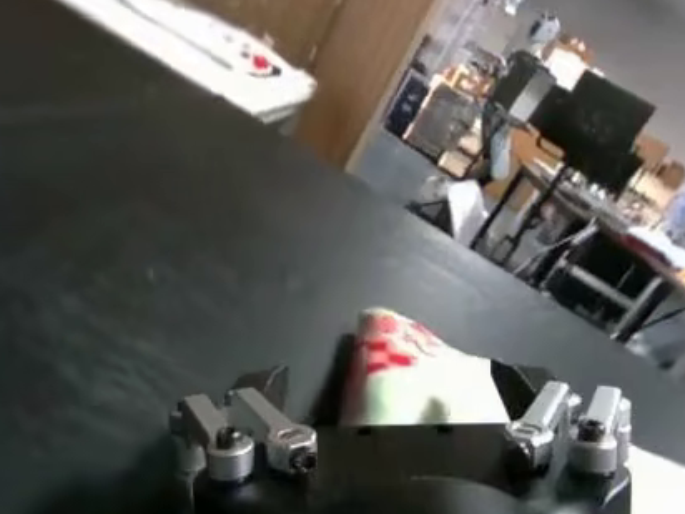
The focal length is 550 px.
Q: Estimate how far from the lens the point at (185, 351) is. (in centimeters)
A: Estimated at 23.0 cm.
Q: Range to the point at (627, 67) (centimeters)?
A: Depth: 611.5 cm.
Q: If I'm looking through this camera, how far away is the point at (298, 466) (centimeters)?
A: Estimated at 15.9 cm.
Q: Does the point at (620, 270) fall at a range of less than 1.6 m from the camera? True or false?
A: False.
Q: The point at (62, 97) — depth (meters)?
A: That's 0.382 m.
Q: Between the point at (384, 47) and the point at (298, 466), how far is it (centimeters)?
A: They're about 100.3 cm apart.
